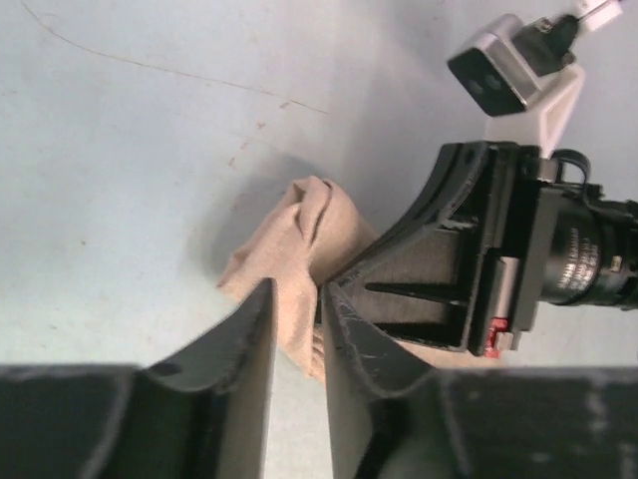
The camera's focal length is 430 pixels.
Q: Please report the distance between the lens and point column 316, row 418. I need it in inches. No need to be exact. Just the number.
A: 9
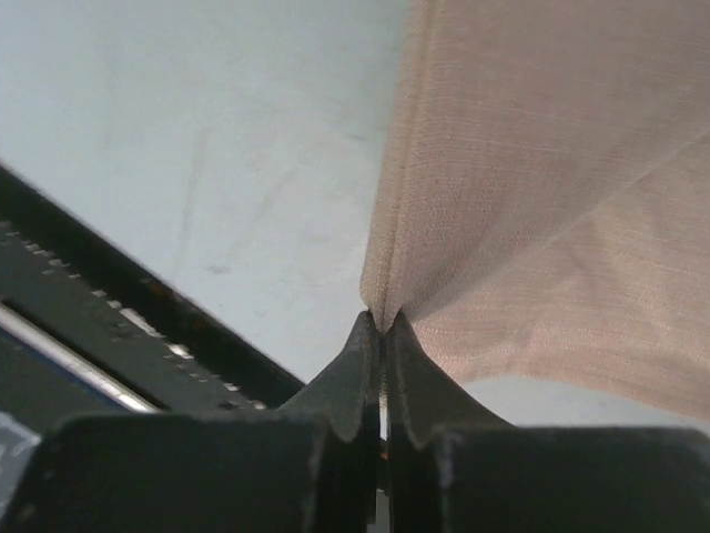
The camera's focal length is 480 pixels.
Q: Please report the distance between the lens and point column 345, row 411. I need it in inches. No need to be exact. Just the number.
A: 3
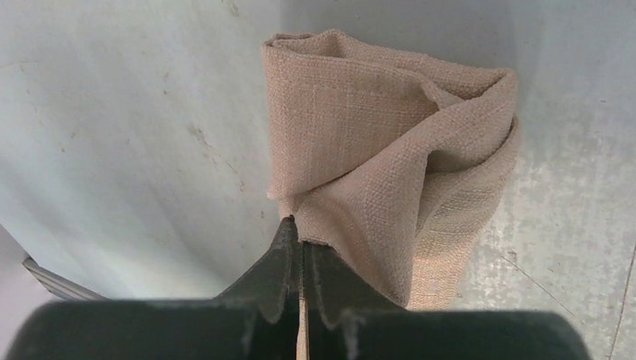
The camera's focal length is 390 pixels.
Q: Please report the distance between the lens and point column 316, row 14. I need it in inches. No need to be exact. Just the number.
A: 5
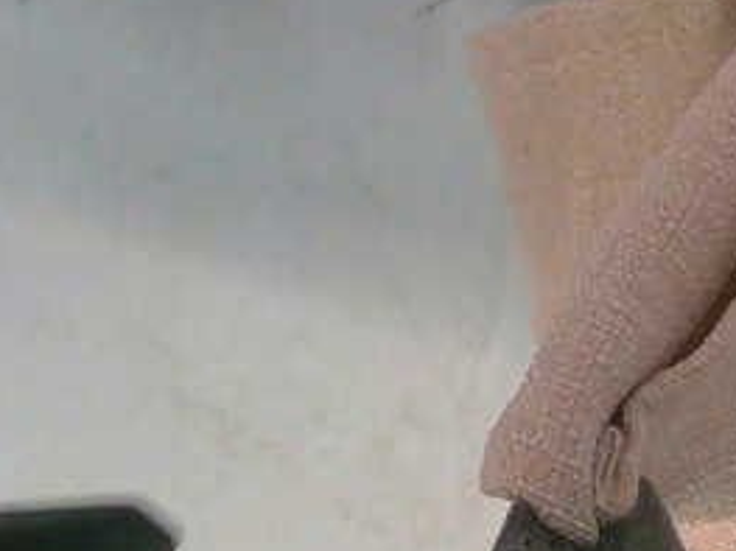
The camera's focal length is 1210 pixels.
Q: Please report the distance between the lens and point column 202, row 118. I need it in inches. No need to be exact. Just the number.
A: 9
